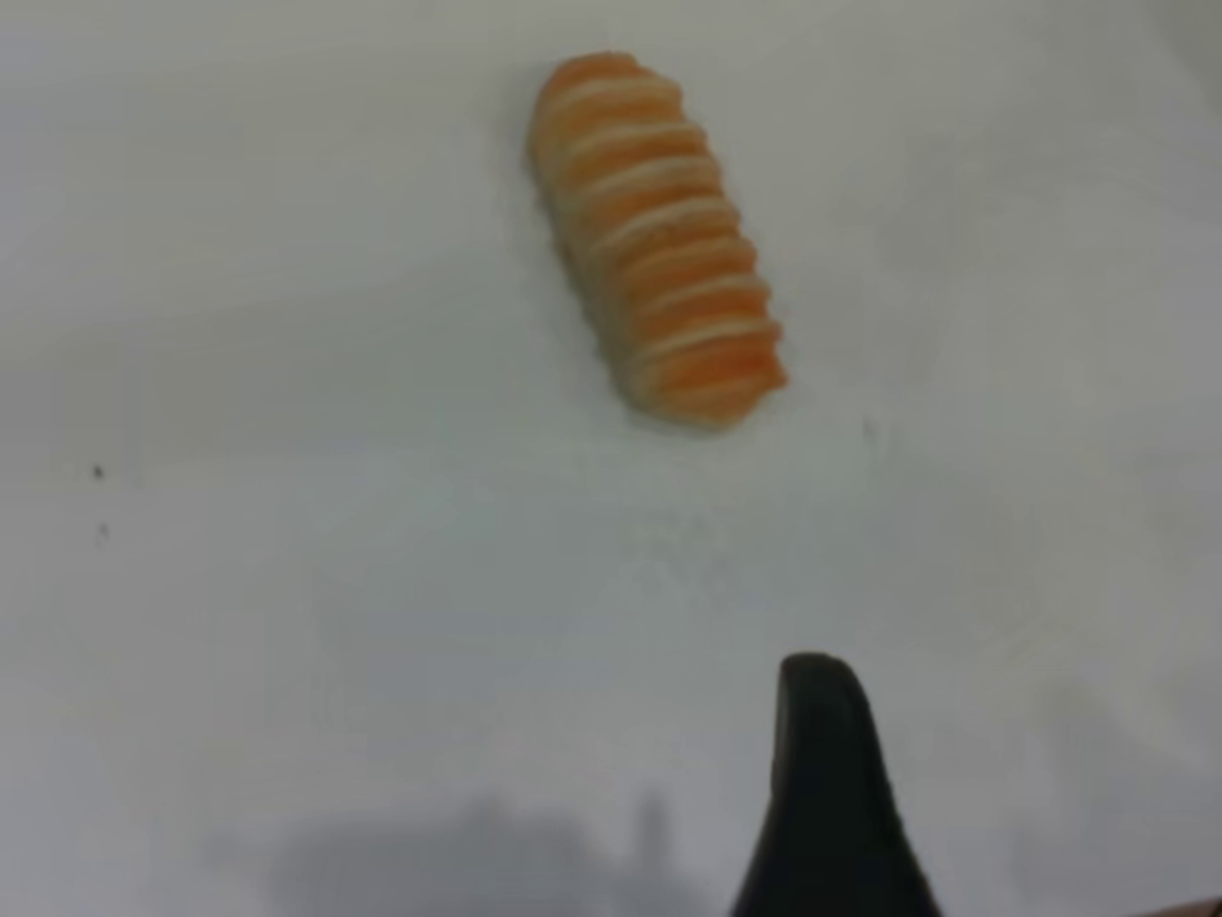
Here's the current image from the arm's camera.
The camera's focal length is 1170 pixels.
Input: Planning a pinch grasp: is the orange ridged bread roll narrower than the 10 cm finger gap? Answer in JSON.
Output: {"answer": true}
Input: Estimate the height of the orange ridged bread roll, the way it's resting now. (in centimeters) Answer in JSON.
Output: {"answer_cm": 4.1}
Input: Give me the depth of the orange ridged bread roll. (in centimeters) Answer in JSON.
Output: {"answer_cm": 40.8}
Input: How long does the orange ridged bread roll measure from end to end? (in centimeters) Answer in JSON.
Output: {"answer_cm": 14.8}
